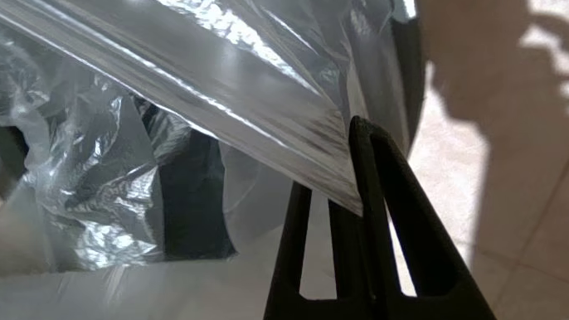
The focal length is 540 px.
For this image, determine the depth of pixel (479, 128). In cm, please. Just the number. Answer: 50.6
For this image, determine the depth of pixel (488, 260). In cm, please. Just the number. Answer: 55.6
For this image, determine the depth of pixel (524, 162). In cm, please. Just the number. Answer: 50.5
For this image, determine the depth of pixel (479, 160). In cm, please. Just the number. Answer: 51.8
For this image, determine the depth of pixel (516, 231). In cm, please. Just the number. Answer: 53.5
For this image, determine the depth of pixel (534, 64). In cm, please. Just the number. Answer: 46.7
